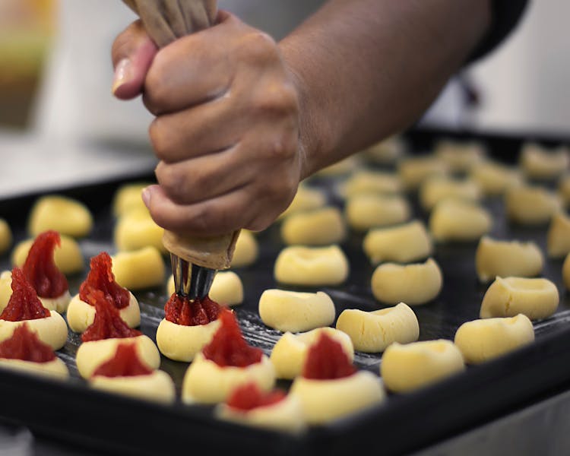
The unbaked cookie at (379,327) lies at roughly 69 cm from the camera.
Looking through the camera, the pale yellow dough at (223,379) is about 61 cm away.
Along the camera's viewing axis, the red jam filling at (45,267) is 76 cm out.
